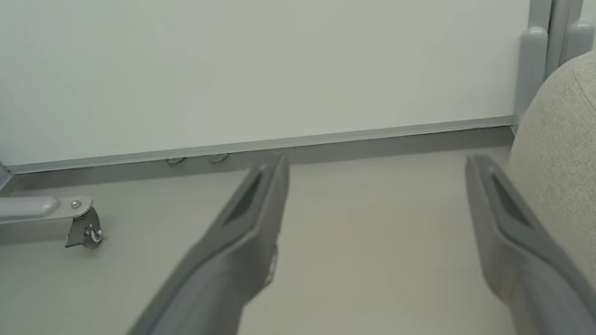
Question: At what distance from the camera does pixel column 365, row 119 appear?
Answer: 73.6 cm from the camera.

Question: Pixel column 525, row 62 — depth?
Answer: Around 62.2 cm.

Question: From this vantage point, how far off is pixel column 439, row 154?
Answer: 77.5 cm.

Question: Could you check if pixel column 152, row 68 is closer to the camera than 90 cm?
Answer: yep

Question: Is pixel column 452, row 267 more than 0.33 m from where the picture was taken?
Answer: yep

